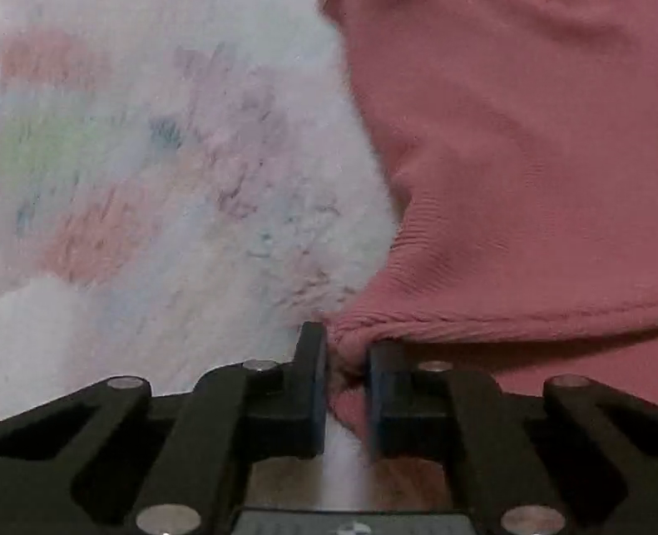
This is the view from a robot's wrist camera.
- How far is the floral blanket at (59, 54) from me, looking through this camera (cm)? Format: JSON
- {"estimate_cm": 17.0}
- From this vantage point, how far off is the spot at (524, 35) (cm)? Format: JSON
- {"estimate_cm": 22.6}
